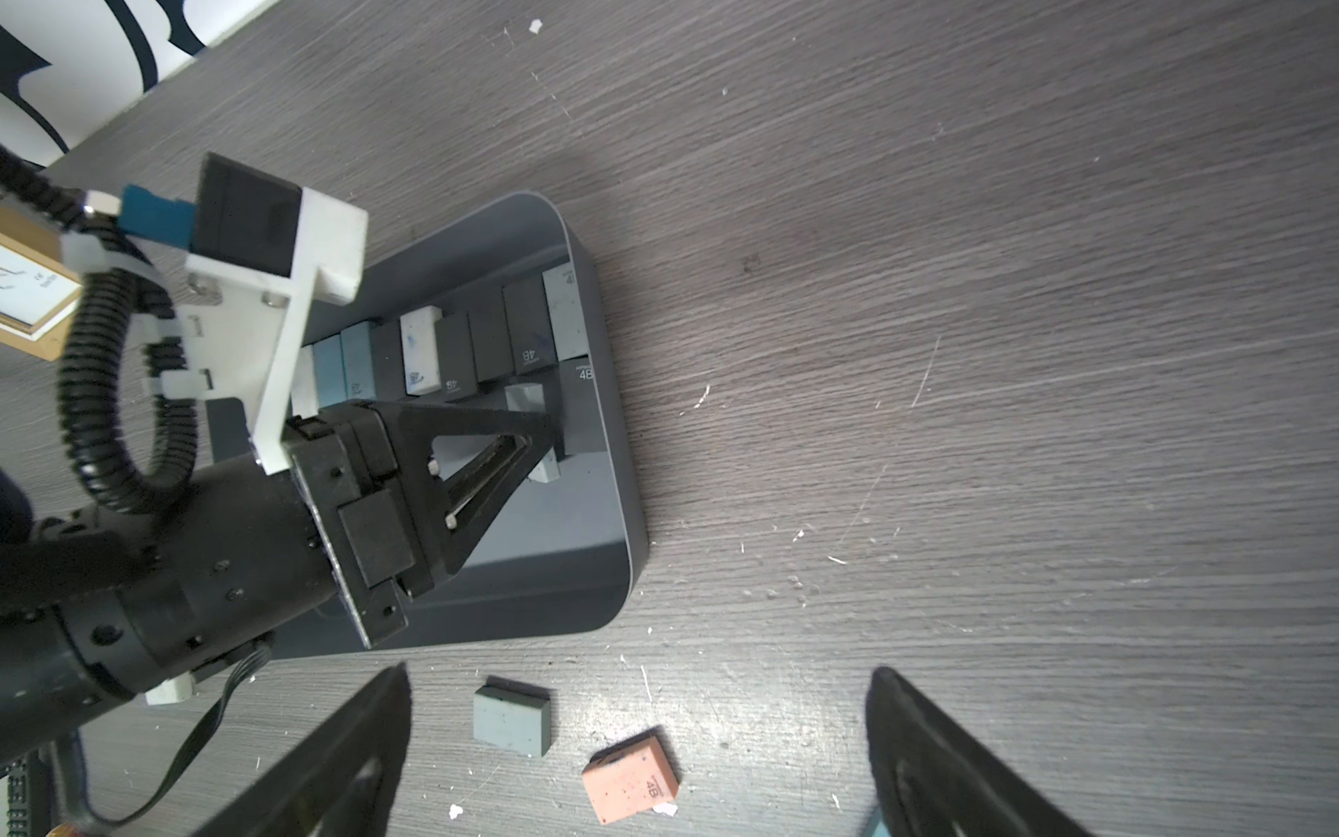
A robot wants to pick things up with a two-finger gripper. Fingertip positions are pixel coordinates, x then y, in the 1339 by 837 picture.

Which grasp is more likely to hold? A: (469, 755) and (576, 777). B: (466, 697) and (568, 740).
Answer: B

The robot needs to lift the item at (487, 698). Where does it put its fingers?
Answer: [[514, 673], [515, 762]]

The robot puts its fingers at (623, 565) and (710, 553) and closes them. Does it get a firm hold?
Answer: No

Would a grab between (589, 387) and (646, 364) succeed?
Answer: Yes

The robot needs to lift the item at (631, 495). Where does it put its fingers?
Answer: [[600, 436], [657, 420]]

